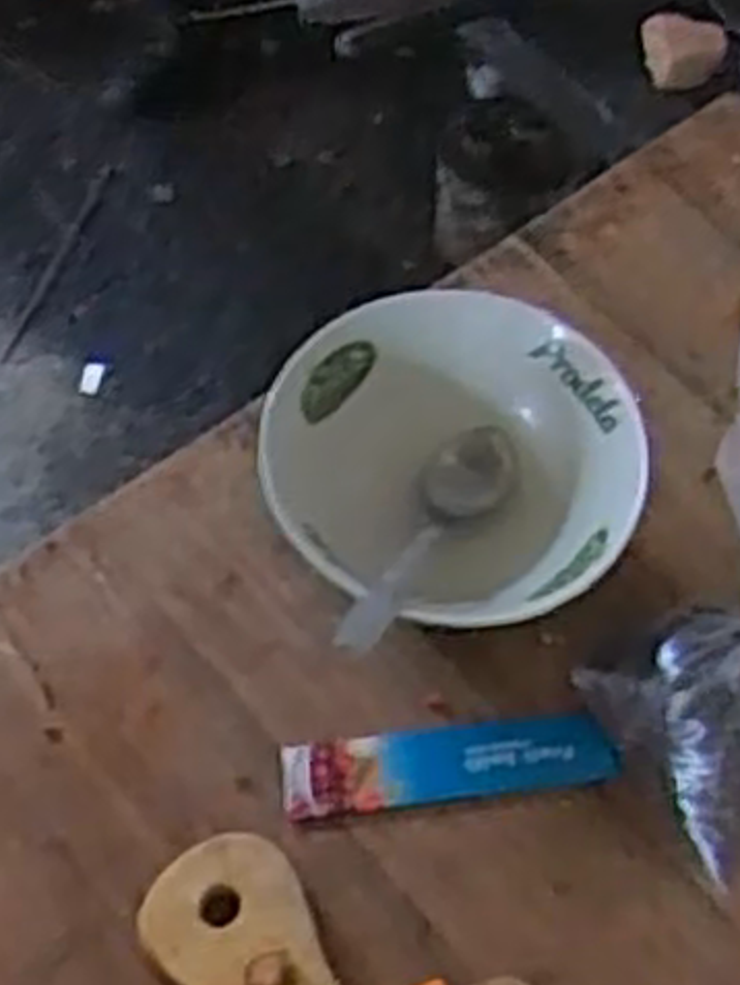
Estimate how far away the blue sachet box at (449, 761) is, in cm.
62.6
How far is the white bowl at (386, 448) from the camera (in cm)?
67.3
